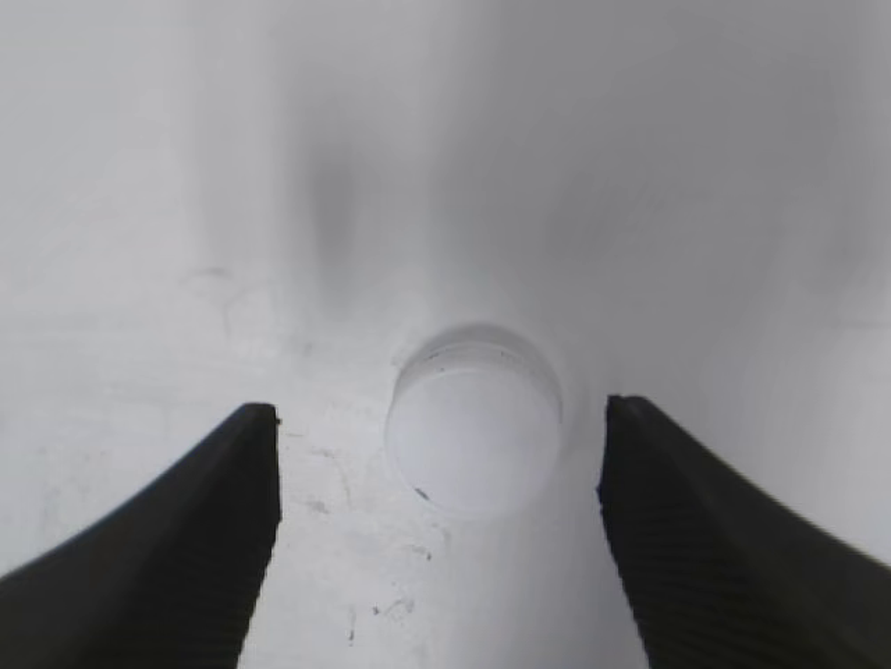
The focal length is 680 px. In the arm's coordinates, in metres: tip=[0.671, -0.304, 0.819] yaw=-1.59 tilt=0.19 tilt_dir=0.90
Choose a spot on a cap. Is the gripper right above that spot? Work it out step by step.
Cap: pixel (474, 416)
Where the gripper would land: (462, 376)
Offset right in the image ~ 0.003 m
Offset up in the image ~ -0.009 m
Image right, in the arm's axes = (cos(yaw), sin(yaw)) = (cos(-1.59), sin(-1.59)) = (-0.019, -1.000)
Image up, in the arm's axes = (-sin(yaw), cos(yaw)) = (1.000, -0.019)
Move = offset right * image right + offset up * image up = 0.003 * (-0.019, -1.000) + (-0.009) * (1.000, -0.019) = (-0.009, -0.003) m
Goal = tip + move = (0.671, -0.304) + (-0.009, -0.003) = (0.662, -0.307) m
Length of the move = sqrt((-0.009)**2 + (-0.003)**2) = 0.009 m
Lined up (within 0.02 m)? 0.009 < 0.02, so yes
